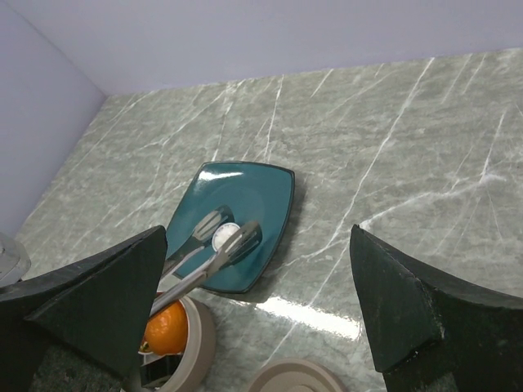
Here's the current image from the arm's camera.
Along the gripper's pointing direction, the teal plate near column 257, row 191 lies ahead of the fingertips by 20.7cm.
